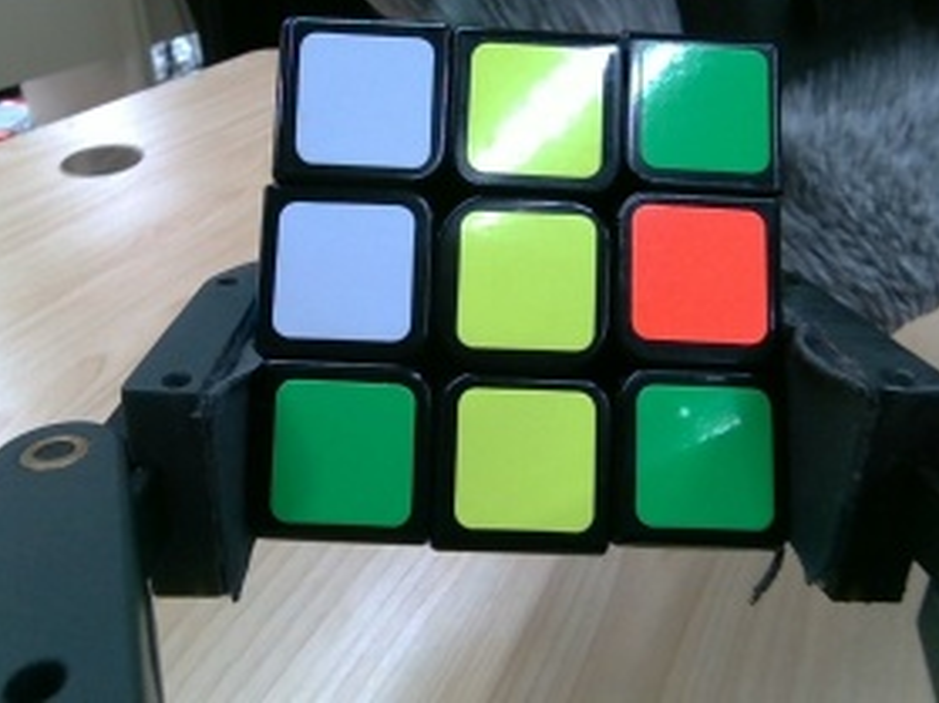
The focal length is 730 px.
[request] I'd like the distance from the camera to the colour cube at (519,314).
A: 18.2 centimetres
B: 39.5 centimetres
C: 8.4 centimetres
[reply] C
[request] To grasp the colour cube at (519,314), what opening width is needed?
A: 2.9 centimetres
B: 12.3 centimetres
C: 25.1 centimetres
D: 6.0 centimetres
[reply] D
